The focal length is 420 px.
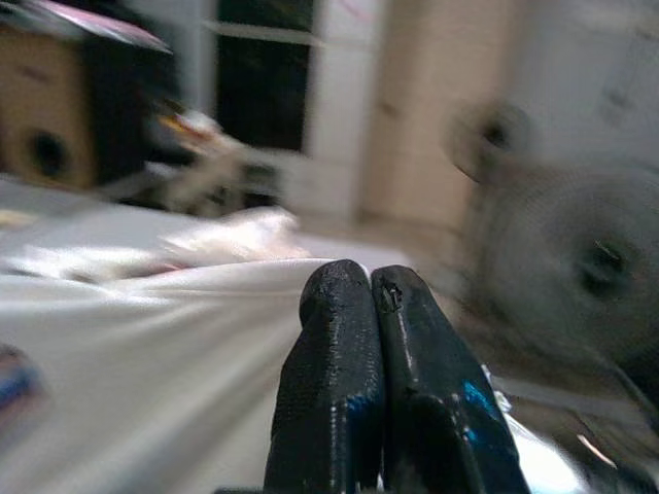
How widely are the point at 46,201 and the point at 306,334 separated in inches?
39.94

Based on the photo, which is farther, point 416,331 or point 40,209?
point 40,209

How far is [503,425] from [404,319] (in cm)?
2.1

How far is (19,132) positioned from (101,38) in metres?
0.27

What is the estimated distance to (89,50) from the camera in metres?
0.89

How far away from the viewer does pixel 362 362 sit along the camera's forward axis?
6.3 centimetres

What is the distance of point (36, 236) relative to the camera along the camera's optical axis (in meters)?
0.78

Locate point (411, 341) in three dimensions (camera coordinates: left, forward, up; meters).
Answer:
(-0.012, 0.065, -0.014)

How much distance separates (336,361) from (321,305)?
0.049ft

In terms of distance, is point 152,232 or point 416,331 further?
point 152,232

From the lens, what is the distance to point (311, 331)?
6.9 cm

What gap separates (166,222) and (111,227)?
0.330 ft

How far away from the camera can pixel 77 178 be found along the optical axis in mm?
919

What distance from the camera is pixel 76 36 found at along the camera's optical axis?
85.5cm

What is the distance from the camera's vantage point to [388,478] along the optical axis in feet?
0.21

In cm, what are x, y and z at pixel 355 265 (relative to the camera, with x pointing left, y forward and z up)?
(-0.4, 9.1, -0.3)

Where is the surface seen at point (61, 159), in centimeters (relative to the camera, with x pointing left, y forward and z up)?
(59.3, 90.7, 19.8)

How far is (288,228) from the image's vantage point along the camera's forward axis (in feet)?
2.90

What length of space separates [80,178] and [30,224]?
16.3 centimetres

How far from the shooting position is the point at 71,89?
859mm
